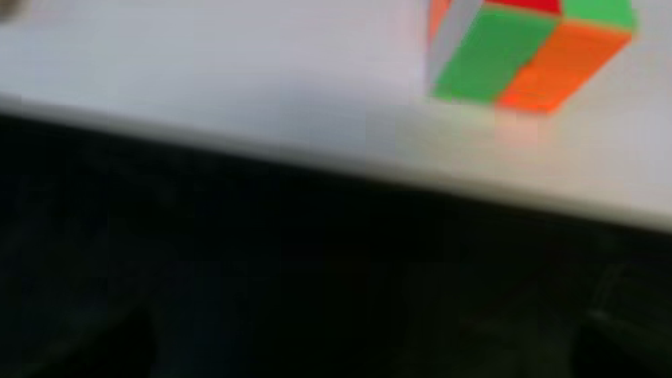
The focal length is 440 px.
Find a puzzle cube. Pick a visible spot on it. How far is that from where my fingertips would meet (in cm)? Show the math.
Where the fingertips would meet: pixel (364, 314), depth ≈ 9.9 cm
Puzzle cube: pixel (531, 15), depth ≈ 12.7 cm
Ahead = object depth − fingertip depth = 12.7 − 9.9 = 2.8 cm
Right of the fingertips ≈ 4.8 cm
Down from the fingertips ≈ -7.8 cm
Total distance = √(ahead² + right² + down²) = √(2.8² + 4.8² + (-7.8)²) = 9.6 cm
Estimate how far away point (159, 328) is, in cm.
20.2
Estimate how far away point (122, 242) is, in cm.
21.4
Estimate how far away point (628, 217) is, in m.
0.171
